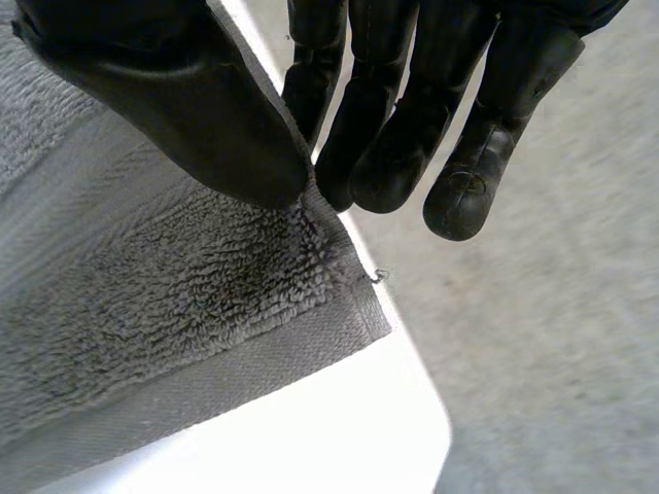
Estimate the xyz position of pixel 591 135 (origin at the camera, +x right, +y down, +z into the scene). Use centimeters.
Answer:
(36.5, -14.9, 55.2)

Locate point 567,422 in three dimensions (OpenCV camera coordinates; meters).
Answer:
(0.371, 0.274, 0.616)

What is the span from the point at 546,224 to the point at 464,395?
31.5 cm

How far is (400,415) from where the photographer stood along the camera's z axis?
0.588 m

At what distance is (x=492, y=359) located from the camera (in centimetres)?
65.8

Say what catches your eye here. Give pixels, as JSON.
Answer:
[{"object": "towel", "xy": [154, 309]}]

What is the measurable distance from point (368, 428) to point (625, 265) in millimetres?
416

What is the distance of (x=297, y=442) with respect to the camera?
0.418 m

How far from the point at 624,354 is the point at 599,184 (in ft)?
0.797

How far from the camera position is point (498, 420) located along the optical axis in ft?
2.185

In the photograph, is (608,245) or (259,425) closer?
(259,425)

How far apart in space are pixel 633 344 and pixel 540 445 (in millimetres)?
216

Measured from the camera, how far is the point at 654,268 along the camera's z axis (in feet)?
1.767

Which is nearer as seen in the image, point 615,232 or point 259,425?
point 259,425

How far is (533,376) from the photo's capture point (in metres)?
0.631

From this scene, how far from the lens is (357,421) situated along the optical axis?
507 mm

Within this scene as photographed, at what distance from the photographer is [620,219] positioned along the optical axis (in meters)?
0.549
